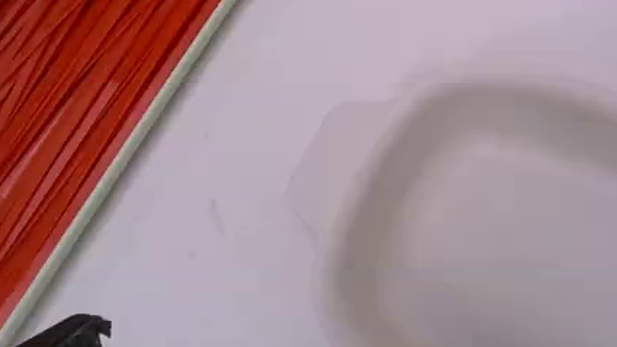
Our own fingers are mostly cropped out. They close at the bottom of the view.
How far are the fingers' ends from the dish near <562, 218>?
Distance is 18.0 cm.

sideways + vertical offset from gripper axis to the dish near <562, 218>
It's 8.2 cm right and 7.2 cm down.

